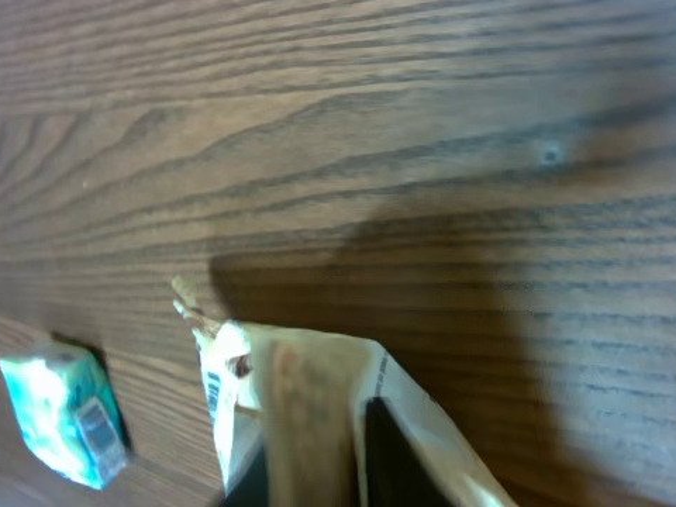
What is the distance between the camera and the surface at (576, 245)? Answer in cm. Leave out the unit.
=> 12.0
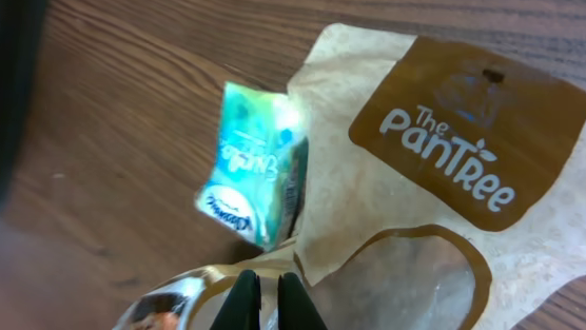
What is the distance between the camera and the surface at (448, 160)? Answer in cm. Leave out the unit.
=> 12.1
